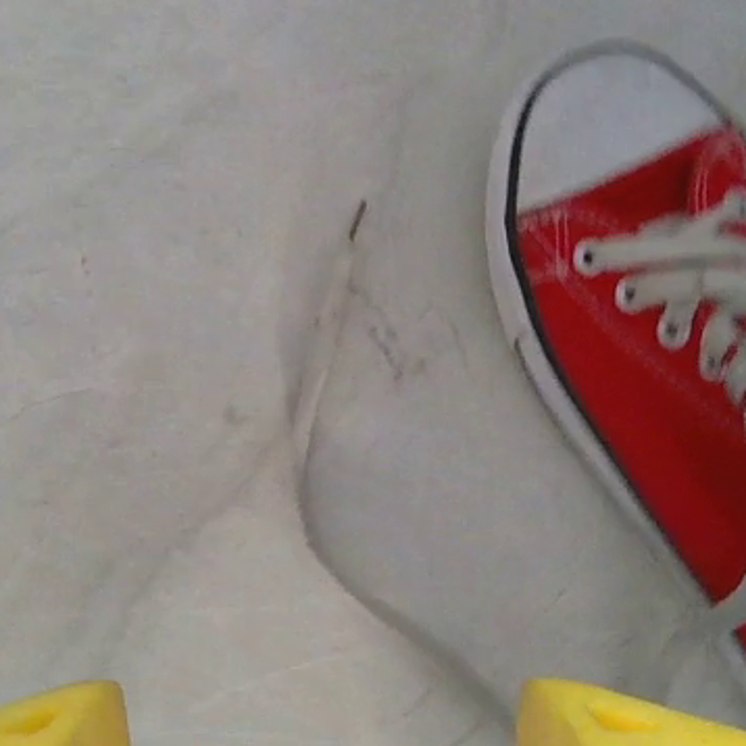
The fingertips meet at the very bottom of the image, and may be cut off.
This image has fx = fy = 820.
the red shoe at (682,328) lateral offset from jaws - 103 mm to the right
the red shoe at (682,328) approach depth from fingertips - 150 mm
